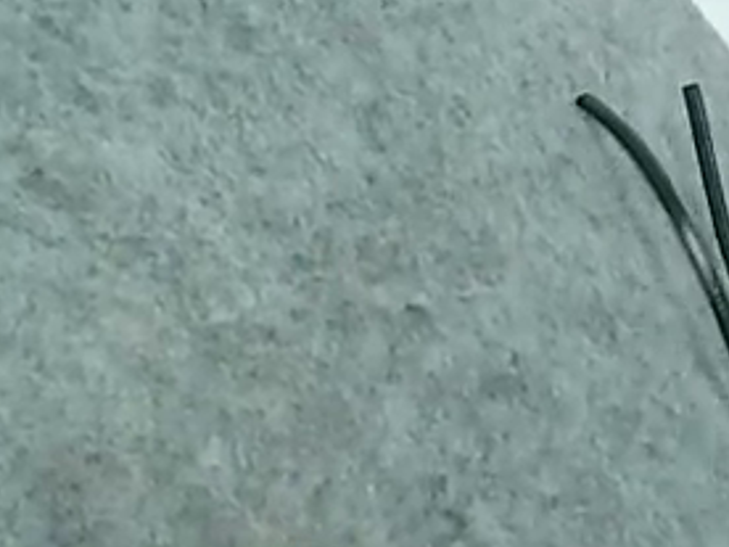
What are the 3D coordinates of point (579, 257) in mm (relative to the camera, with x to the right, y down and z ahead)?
(57, -4, 311)

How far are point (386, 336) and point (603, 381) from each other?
0.236 ft

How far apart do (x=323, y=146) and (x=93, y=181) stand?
0.200ft

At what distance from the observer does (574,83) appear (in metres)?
0.35

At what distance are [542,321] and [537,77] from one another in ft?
0.27

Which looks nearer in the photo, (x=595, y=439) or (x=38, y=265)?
(x=38, y=265)

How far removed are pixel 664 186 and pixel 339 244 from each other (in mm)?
139

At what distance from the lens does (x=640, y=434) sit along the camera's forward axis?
0.29 m

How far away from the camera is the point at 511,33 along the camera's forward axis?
338 millimetres

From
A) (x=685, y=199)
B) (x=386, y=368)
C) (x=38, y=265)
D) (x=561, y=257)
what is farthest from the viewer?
(x=685, y=199)

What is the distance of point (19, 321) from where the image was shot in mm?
197

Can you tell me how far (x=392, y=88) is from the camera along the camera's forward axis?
11.41 inches

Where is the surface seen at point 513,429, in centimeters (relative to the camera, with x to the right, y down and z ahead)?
(3.3, 3.5, 26.4)

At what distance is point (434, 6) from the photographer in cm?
31.8

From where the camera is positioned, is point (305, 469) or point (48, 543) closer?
point (48, 543)

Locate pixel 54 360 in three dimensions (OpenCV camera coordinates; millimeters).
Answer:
(-50, 14, 197)

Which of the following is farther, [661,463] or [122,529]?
[661,463]

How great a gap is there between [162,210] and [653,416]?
14.4 centimetres

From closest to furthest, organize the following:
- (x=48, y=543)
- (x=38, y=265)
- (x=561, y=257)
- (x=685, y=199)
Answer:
(x=48, y=543) < (x=38, y=265) < (x=561, y=257) < (x=685, y=199)

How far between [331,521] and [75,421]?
0.170 ft

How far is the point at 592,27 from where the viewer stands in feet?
1.22

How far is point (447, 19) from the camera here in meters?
0.32

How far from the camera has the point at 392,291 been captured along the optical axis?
25.8 centimetres
